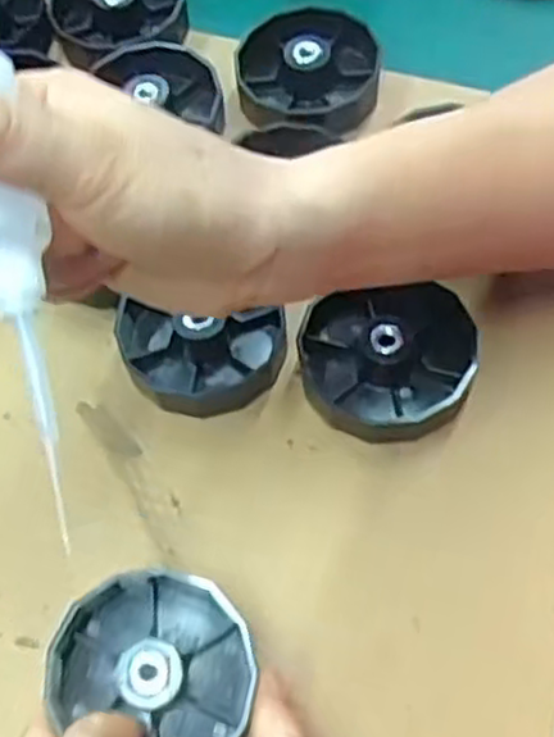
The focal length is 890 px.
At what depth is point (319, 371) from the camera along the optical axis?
36.2 centimetres

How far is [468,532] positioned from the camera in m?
0.33

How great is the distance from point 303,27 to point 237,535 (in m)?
0.25

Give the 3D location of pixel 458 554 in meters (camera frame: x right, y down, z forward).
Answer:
(0.066, 0.068, 0.329)

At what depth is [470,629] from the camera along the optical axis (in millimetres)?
316

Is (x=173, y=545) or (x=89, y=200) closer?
(x=89, y=200)

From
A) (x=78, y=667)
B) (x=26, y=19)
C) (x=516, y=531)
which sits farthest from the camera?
(x=26, y=19)

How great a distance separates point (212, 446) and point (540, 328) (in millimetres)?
143

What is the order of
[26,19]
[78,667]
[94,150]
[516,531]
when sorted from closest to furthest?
[94,150] → [78,667] → [516,531] → [26,19]

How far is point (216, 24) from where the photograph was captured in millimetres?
494

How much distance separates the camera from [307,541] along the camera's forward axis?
1.092 feet

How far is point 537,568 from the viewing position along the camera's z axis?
0.33m

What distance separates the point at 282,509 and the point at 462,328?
10.5 cm

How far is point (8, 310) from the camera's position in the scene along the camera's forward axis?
0.753 feet

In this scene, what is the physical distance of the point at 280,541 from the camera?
0.33 metres

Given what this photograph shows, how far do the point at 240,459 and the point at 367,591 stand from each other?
0.07 metres

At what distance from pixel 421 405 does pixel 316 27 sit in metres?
0.20

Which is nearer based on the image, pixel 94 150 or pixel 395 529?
pixel 94 150

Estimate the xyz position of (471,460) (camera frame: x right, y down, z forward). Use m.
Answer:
(0.074, 0.036, 0.346)

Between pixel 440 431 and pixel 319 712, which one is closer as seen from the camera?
pixel 319 712

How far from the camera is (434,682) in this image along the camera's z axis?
309 millimetres

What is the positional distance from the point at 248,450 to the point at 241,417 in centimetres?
1.5

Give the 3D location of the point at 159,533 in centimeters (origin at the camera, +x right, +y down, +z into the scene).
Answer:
(-4.5, 6.3, 33.8)
